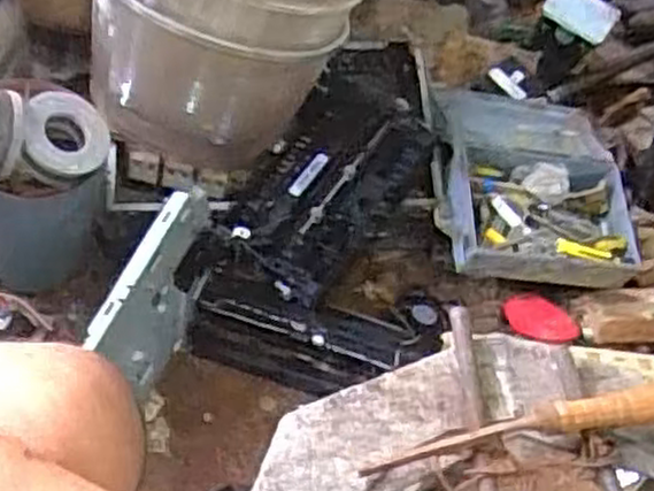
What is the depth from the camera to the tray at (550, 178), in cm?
108.7
